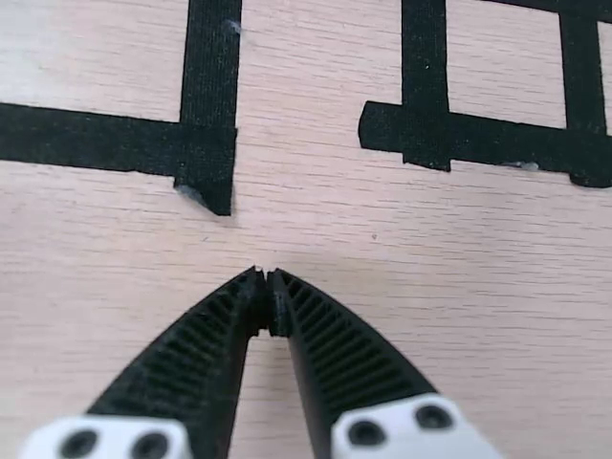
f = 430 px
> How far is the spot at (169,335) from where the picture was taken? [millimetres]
The spot at (169,335) sits about 99 mm away.
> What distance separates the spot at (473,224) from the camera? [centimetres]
15.7 cm from the camera.
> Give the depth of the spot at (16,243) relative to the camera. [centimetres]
That's 13.1 cm.
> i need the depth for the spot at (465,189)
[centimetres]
I'd estimate 15.9 cm.
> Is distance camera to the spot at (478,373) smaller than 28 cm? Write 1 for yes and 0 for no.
1
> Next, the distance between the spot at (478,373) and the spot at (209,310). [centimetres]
Estimated: 9.7 cm.
